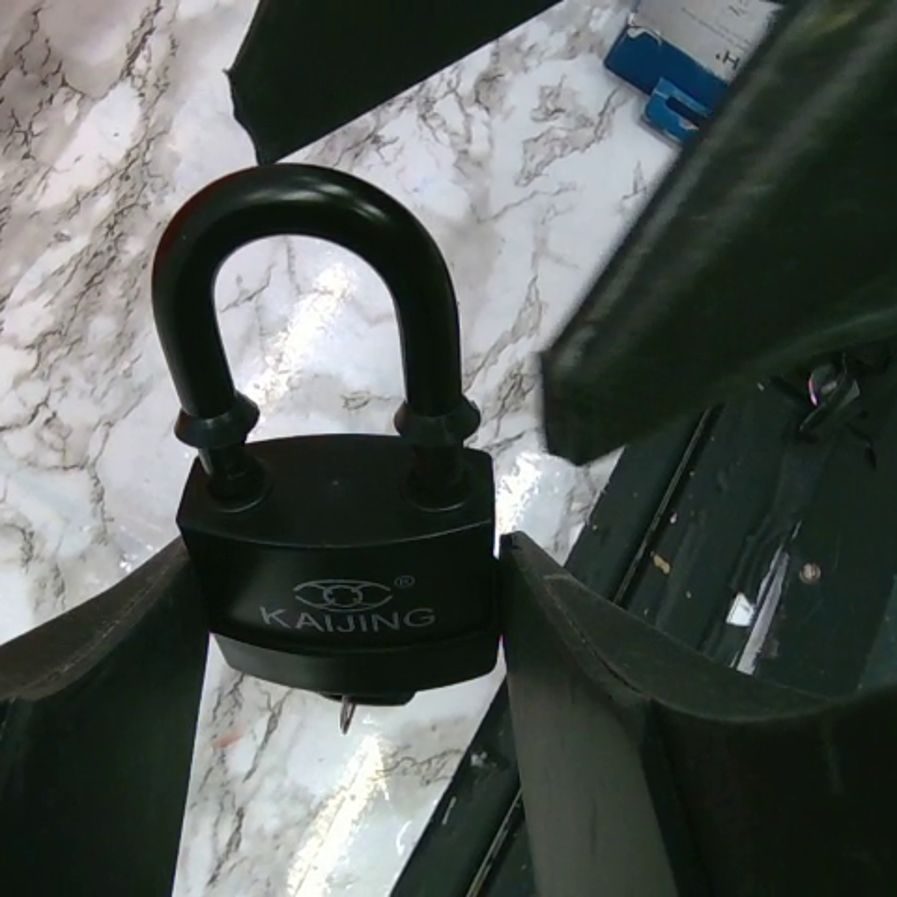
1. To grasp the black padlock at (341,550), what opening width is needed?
45 mm.
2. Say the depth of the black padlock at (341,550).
116 mm.
